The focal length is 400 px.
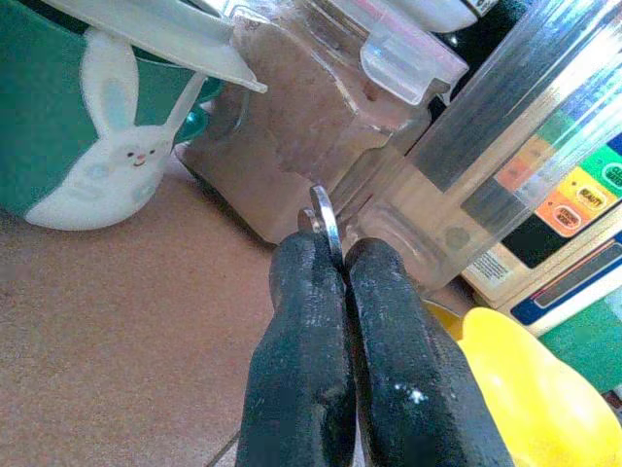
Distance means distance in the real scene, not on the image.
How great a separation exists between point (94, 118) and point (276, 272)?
0.319ft

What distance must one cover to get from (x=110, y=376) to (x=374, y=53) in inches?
6.83

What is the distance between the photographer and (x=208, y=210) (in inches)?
9.62

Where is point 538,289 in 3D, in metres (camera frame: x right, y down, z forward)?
(0.168, 0.042, 0.295)

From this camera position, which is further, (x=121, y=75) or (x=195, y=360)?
(x=195, y=360)

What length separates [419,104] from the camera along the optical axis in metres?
0.20

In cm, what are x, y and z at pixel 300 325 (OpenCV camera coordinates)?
(-0.2, 1.5, 6.2)

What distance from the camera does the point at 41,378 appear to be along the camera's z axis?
0.446 ft

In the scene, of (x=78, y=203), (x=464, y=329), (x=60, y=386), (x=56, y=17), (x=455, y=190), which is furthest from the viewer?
(x=455, y=190)

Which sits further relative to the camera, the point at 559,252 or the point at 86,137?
the point at 559,252

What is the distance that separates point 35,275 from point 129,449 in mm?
79

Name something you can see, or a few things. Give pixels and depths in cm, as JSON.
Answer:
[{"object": "bunny mug", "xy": [86, 145], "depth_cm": 14.3}]

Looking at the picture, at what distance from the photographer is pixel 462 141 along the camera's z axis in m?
0.24

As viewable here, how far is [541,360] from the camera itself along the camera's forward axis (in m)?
0.24

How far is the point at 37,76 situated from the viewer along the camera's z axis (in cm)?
12.1

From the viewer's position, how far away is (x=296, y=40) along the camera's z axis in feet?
0.61

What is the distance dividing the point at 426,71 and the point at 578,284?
0.660ft

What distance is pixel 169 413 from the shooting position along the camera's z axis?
0.15m
